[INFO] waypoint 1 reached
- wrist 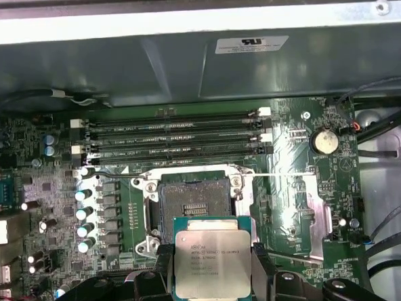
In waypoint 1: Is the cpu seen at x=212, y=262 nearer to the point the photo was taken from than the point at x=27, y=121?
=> yes
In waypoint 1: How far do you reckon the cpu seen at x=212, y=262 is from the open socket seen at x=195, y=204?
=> about 3.0 inches
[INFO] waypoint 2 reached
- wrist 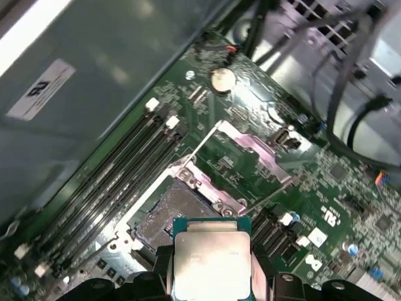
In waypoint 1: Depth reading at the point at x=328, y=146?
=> about 8.8 inches
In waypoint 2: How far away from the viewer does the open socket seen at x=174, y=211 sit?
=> about 8.5 inches
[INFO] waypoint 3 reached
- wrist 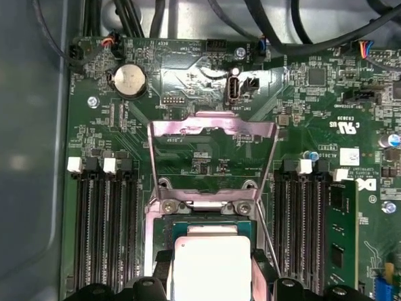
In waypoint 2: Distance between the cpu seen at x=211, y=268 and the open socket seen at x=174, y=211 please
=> about 2.9 inches
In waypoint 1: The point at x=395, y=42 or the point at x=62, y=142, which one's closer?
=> the point at x=395, y=42
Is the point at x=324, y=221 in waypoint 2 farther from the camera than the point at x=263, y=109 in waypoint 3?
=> yes
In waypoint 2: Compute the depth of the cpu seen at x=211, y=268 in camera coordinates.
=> about 5.9 inches
